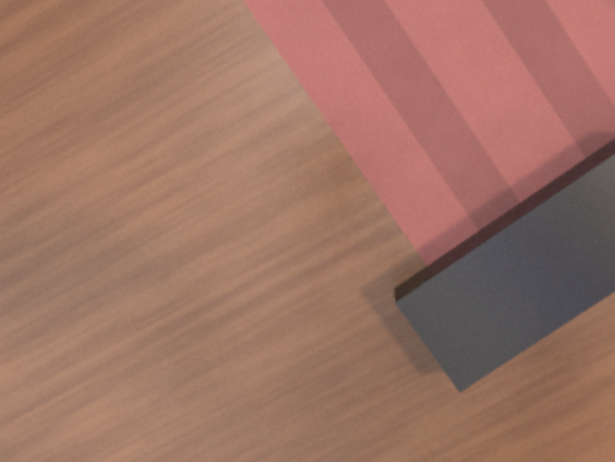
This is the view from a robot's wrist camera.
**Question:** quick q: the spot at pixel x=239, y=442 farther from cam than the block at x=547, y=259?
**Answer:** yes

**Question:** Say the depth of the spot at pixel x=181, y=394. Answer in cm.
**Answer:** It's about 35.3 cm away.

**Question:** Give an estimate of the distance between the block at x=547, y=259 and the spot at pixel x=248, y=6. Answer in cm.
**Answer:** roughly 15.6 cm

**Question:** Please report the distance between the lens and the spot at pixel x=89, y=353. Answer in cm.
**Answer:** I'd say 35.3 cm.

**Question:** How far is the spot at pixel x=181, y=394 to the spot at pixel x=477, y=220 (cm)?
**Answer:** The distance is about 14.8 cm.

